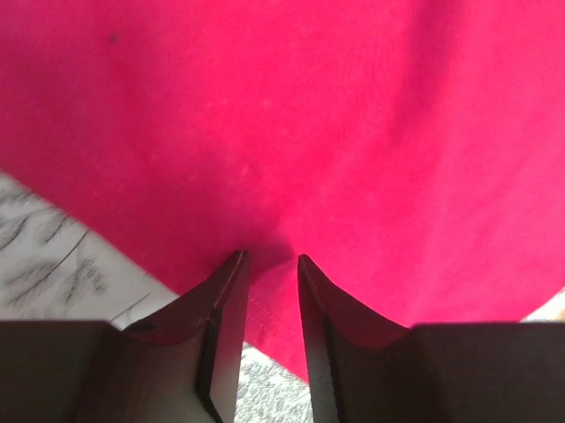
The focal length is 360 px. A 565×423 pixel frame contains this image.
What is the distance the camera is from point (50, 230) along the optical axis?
12.0cm

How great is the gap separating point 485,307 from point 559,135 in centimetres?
10.7

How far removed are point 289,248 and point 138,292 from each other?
0.065m

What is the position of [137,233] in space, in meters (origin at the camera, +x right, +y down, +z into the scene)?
(-0.053, 0.008, 0.130)

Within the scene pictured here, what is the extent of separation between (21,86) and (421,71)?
0.131 m

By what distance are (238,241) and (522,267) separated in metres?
0.179

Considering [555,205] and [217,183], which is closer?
[217,183]

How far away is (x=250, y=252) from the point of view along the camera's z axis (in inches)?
5.96

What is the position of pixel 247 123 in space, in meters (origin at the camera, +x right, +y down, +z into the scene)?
(-0.012, -0.030, 0.124)

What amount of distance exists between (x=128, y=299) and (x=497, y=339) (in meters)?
0.138

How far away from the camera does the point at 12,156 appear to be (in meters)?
0.105

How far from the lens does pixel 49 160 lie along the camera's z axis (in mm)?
109

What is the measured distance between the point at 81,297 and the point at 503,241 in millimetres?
210

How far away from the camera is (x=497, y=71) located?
0.480 ft

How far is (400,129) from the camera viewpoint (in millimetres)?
144

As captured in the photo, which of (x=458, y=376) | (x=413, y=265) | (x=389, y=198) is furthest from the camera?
(x=413, y=265)

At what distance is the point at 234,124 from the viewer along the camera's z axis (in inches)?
4.83

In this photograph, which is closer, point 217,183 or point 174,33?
point 174,33

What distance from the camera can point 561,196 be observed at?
0.198 m

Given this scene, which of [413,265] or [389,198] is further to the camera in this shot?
[413,265]

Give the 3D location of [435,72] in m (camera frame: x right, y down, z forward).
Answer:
(0.057, -0.052, 0.137)

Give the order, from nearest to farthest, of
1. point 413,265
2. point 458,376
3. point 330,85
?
point 458,376 < point 330,85 < point 413,265

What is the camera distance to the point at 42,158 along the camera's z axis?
10.8cm
